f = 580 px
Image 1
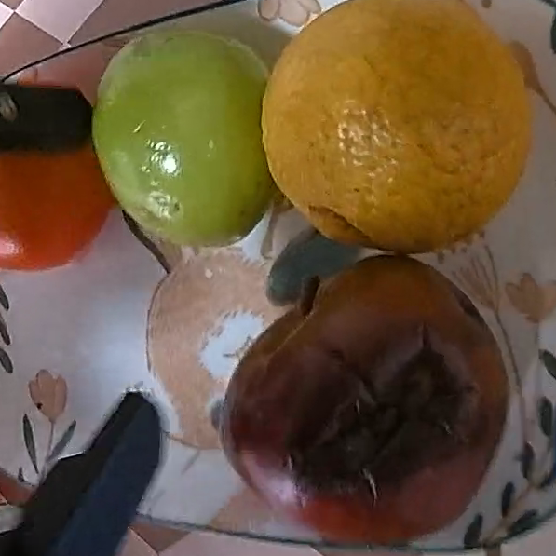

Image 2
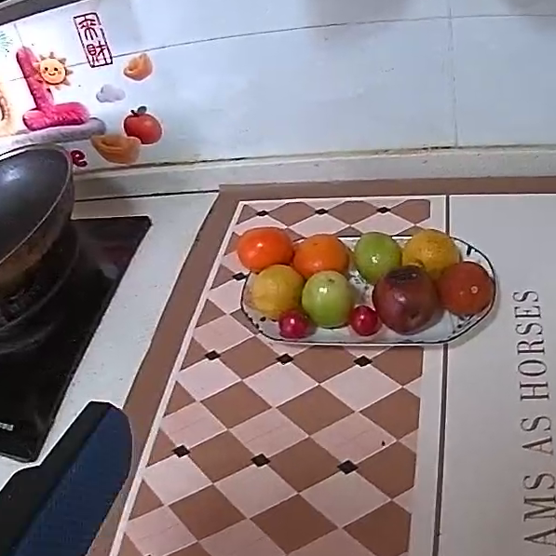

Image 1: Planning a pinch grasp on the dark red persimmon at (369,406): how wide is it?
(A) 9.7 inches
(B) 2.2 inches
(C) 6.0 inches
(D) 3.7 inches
B
